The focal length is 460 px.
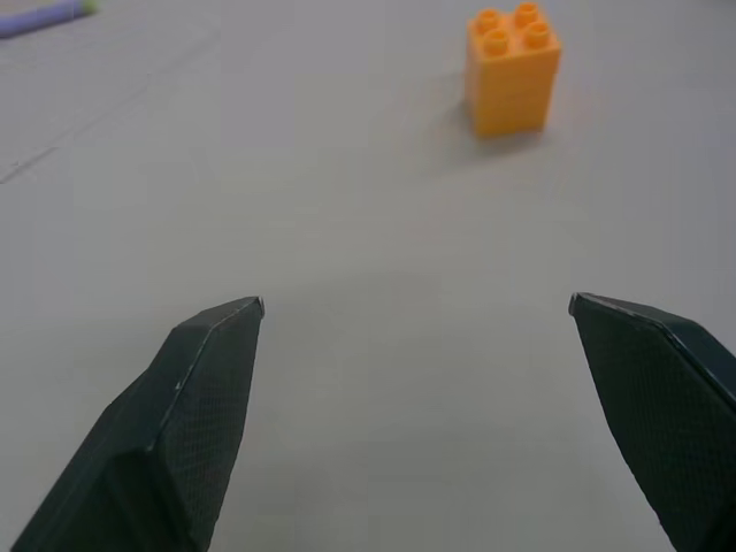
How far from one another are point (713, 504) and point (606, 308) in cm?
3.6

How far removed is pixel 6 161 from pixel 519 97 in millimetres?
270

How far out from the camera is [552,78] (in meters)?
0.17

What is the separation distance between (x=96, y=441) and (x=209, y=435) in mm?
16

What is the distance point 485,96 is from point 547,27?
3.3cm

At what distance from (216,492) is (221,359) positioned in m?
0.02

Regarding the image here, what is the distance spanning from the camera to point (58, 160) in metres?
0.24

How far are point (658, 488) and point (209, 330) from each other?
0.07m

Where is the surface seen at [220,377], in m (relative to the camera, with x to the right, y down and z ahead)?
(-0.024, 0.016, 0.073)

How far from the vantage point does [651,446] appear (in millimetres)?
72

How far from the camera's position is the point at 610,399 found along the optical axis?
8.4 centimetres

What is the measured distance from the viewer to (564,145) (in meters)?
0.18

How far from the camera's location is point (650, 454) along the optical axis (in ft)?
0.24

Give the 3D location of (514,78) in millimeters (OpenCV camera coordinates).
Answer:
(58, -78, 177)

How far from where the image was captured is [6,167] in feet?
0.80

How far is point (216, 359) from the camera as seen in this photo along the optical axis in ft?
0.24

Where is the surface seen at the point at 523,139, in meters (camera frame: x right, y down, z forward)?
(0.066, -0.058, 0.190)

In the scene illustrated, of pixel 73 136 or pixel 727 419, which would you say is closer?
pixel 727 419

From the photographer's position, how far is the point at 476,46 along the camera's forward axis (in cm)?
18.1

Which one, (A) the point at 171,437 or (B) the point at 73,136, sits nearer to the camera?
(A) the point at 171,437
